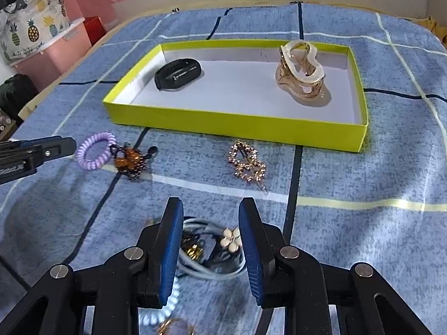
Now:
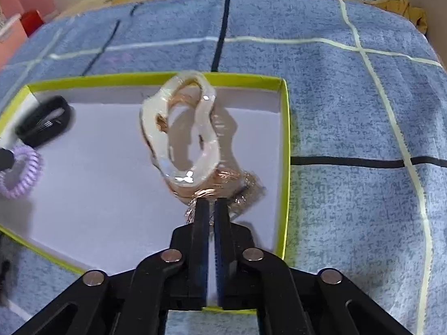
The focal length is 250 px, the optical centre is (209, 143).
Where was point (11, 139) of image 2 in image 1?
[146, 78]
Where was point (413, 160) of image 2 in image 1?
[427, 96]
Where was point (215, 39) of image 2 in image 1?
[297, 32]
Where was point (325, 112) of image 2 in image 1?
[371, 70]
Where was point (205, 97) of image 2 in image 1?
[312, 49]
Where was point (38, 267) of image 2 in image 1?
[192, 145]
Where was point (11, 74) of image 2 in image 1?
[118, 48]
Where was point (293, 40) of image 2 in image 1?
[347, 36]
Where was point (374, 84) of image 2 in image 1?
[400, 61]
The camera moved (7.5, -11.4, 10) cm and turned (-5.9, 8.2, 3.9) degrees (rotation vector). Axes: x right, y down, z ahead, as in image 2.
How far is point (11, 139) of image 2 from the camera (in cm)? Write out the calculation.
Same point in image 1: (146, 78)
Lens distortion: too large to triangulate
Depth ≈ 21.3 cm
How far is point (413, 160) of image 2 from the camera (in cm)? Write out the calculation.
Same point in image 1: (427, 96)
Lens distortion: too large to triangulate
Depth ≈ 14.7 cm
